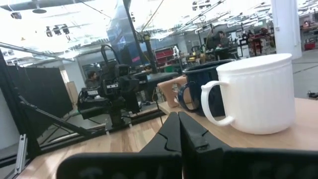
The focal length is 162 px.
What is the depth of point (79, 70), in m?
4.51
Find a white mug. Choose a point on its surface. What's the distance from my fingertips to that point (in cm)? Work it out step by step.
Where the fingertips would meet: at (174, 117), depth ~ 10.9 cm
White mug: at (256, 94), depth ~ 18.2 cm
Forward = object depth - fingertip depth = 18.2 - 10.9 = 7.3 cm
Right of the fingertips ~ 9.9 cm
Down from the fingertips ~ -1.3 cm
Distance = sqrt(forward**2 + right**2 + down**2) = sqrt(7.3**2 + 9.9**2 + (-1.3)**2) = 12.4 cm
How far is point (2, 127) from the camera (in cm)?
334.6
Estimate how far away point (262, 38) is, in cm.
480.7
